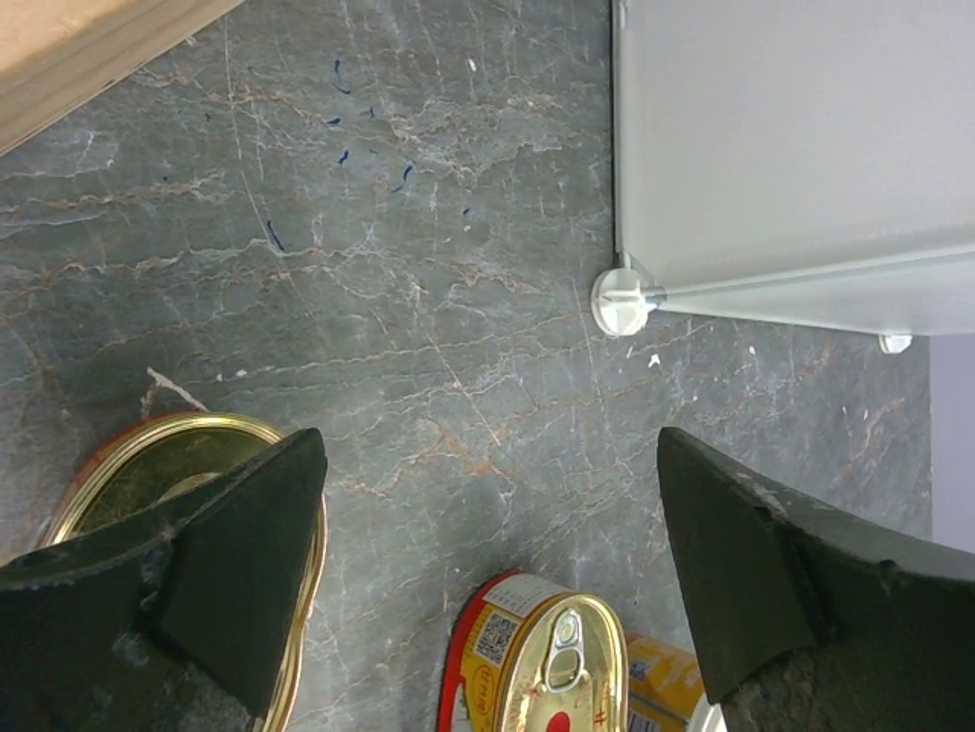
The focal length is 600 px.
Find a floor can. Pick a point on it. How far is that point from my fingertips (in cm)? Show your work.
Where the fingertips would meet: at (487, 442), depth ≈ 14.9 cm
Floor can: at (537, 656), depth ≈ 23.1 cm
Forward = object depth − fingertip depth = 23.1 − 14.9 = 8.2 cm
Right of the fingertips ≈ 1.8 cm
Down from the fingertips ≈ 9.5 cm
Straight-line distance = √(forward² + right² + down²) = √(8.2² + 1.8² + 9.5²) = 12.7 cm
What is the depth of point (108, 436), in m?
0.178
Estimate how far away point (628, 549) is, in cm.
32.6
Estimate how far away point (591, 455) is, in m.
0.309
